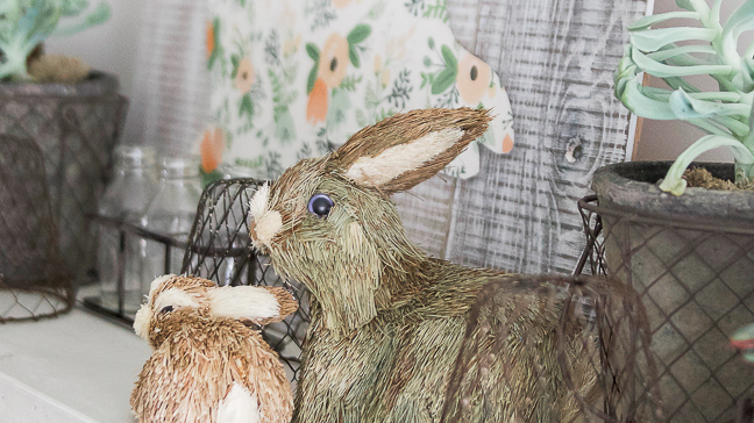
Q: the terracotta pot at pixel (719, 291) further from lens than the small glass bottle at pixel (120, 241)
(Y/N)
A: N
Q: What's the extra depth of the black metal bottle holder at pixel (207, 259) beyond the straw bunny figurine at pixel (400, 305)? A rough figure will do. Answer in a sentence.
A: The black metal bottle holder at pixel (207, 259) sits deeper in the scene than the straw bunny figurine at pixel (400, 305), by 0.14 m.
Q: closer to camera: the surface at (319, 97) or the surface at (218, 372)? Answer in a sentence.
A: Of the surface at (319, 97) and the surface at (218, 372), the one in front from the camera's view is the surface at (218, 372).
